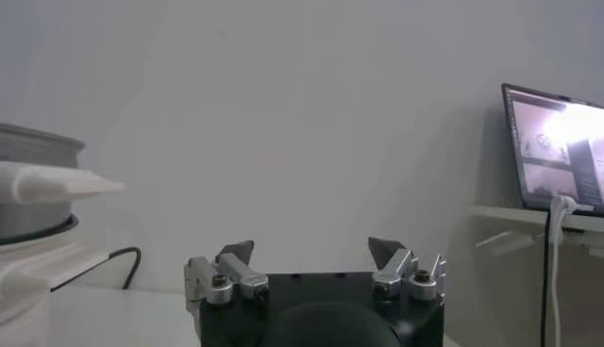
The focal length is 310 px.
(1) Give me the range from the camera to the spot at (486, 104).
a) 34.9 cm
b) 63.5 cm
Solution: b
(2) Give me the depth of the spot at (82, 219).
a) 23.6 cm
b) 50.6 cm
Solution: b
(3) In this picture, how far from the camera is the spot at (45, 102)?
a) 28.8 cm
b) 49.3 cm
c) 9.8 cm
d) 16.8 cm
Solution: b
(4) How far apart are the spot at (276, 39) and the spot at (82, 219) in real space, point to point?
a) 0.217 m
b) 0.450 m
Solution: b
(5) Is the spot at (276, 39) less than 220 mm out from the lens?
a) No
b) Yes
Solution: a
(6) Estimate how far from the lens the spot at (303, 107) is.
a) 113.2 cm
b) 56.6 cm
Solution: b
